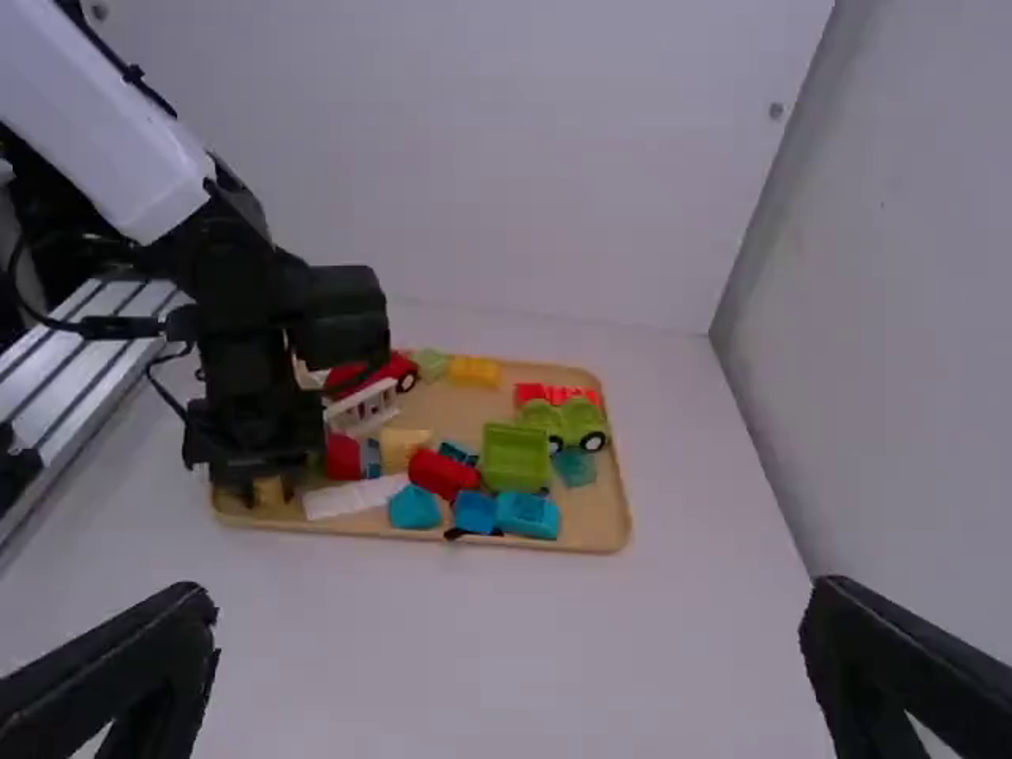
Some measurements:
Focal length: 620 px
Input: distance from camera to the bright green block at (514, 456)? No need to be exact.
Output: It's about 0.60 m away.
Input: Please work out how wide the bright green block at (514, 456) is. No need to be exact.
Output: I'd say 0.07 m.
